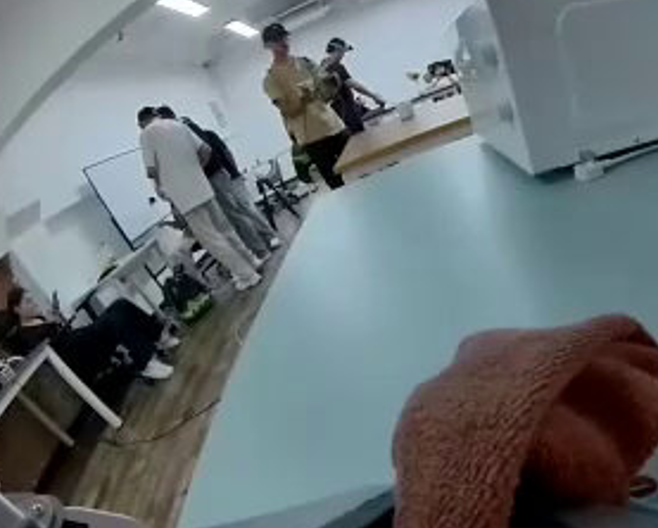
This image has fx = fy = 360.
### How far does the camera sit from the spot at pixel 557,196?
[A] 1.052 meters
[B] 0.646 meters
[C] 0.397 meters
C

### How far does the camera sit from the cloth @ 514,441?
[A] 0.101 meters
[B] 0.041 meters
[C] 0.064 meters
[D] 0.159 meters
C

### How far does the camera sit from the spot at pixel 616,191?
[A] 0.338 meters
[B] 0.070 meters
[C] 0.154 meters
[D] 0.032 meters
A

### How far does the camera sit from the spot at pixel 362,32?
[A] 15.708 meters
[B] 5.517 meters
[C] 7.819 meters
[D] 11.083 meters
B

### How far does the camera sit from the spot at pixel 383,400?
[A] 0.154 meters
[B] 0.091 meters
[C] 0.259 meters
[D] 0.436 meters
C

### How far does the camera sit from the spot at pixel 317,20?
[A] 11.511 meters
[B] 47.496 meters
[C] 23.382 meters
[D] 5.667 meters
D

